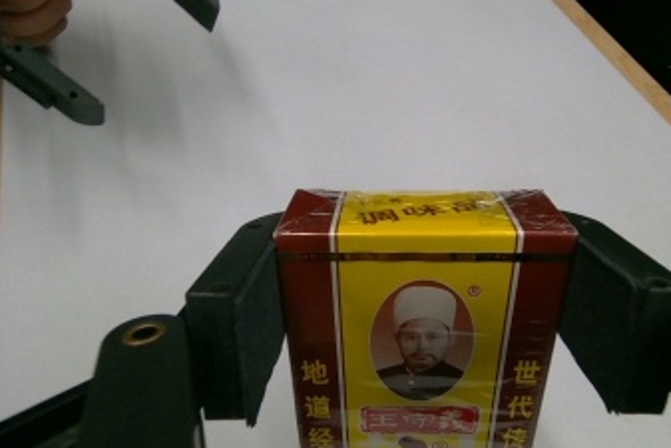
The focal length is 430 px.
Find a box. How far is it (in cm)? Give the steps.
Location: (425, 273)
Edges: (287, 320), (558, 320)
Size in the image = 558 - 287 = 271 px
Physical size ≈ 5.6 cm
Distance = focal length · physical size / size in the image = 430 · 5.6 / 271 = 8.9 cm
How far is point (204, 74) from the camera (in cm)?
31.5
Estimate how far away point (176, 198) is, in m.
0.255
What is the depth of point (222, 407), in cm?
7.0
